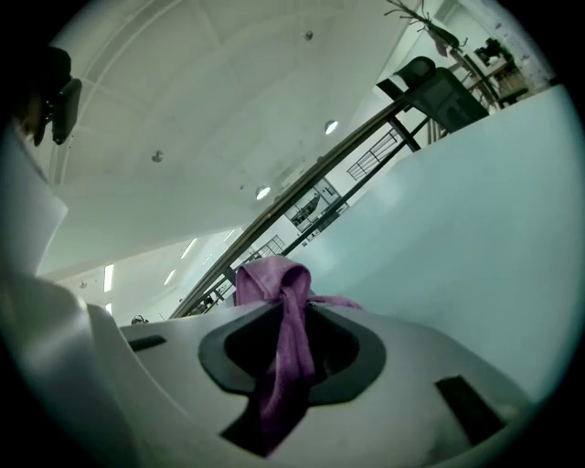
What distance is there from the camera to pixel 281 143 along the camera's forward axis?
162.53 inches

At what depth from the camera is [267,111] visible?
108.58 inches

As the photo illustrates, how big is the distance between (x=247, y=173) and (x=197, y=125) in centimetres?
228.9

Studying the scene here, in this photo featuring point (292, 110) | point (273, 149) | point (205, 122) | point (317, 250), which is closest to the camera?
point (317, 250)

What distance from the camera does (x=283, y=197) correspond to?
68.6 centimetres

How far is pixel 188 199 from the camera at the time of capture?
9.444ft

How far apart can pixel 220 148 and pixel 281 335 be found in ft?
12.588

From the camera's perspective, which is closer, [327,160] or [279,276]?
[279,276]

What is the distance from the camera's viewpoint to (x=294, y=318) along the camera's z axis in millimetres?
98

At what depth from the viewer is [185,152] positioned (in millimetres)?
2180

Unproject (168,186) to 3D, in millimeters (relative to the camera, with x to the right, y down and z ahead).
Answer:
(-2737, -975, 2324)

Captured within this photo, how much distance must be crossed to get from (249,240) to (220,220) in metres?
4.001

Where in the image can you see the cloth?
[293, 342]

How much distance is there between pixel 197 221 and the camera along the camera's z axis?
3050 mm

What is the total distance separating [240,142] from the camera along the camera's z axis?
3089mm

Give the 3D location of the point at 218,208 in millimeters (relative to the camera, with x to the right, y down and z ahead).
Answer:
(-2352, -682, 4001)

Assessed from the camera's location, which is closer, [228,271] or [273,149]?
[228,271]

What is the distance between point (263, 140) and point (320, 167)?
3.859 meters
